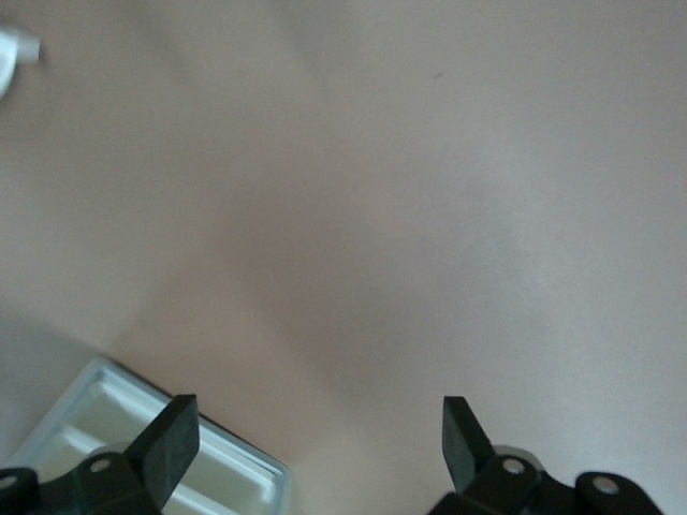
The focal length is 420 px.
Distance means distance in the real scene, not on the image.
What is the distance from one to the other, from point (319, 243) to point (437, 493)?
16.09 inches

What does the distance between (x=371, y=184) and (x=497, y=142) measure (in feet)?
0.344

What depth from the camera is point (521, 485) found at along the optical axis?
97mm

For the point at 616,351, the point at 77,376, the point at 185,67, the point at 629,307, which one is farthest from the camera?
the point at 77,376

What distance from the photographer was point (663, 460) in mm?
498

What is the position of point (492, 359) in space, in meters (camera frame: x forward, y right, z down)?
(0.440, 0.154, 0.104)

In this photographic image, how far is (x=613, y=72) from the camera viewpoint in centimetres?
29.5

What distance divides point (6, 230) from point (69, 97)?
0.163m

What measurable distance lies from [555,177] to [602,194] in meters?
0.044

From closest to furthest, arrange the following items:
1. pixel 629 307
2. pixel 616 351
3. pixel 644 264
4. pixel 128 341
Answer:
pixel 644 264 → pixel 629 307 → pixel 616 351 → pixel 128 341

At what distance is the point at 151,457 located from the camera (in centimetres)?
11.6

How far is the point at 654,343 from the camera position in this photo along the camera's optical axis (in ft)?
1.355

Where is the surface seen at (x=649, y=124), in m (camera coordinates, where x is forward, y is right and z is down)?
(0.311, 0.228, -0.103)

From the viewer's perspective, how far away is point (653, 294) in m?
0.385

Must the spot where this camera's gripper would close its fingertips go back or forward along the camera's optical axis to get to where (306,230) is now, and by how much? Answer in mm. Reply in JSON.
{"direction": "forward", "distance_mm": 214}

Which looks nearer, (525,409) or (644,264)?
(644,264)

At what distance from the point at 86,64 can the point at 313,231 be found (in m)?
0.221

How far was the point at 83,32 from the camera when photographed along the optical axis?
1.014ft

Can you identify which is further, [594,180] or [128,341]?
[128,341]

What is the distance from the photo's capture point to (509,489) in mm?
96

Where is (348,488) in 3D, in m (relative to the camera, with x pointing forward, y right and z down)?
(0.575, 0.002, 0.315)

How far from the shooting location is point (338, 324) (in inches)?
16.95

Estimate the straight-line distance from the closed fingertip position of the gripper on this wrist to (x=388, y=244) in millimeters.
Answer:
234

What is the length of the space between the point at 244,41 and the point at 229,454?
1.533 feet

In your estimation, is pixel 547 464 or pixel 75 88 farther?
pixel 547 464

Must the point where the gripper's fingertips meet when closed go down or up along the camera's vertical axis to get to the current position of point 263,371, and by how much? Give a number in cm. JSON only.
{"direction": "down", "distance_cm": 6.3}

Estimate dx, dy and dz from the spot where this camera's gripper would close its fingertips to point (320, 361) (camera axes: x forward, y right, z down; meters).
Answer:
(0.294, -0.019, 0.047)
